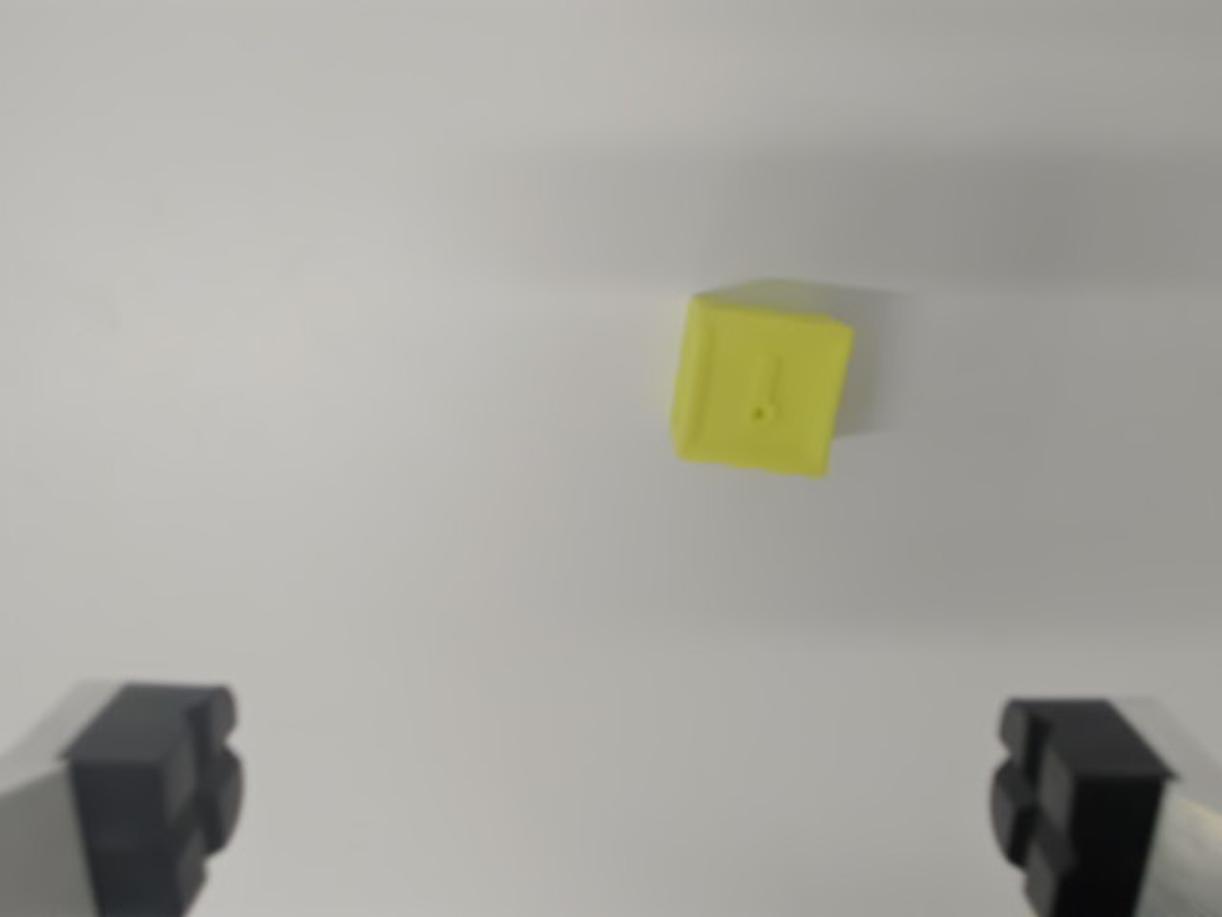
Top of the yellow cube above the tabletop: 2 in.
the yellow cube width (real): 2 in.
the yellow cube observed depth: 13 in.
